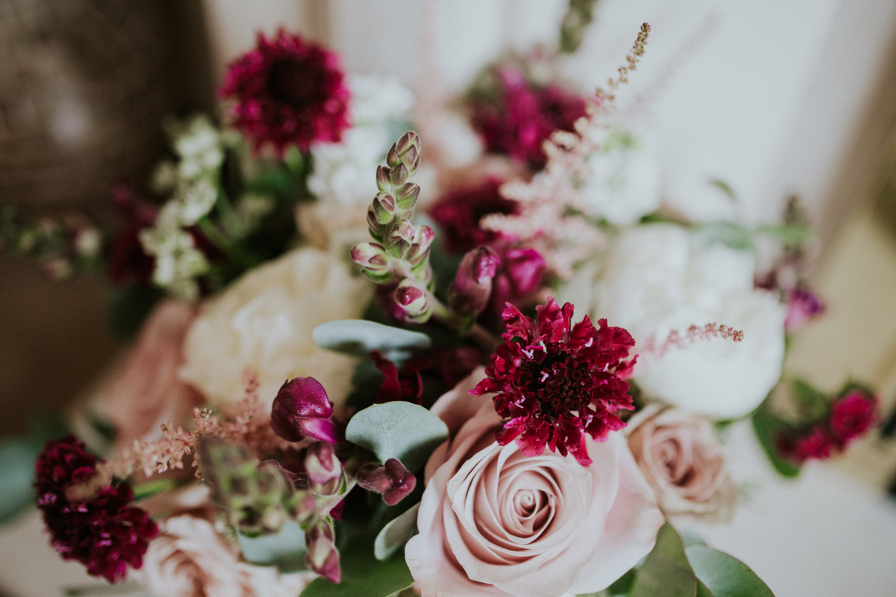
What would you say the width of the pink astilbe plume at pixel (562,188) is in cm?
4.6 centimetres
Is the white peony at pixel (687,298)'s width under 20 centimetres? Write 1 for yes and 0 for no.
1
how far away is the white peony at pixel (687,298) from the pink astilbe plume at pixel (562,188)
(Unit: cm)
6.6 centimetres
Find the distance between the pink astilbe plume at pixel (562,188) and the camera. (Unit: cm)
25.6 centimetres
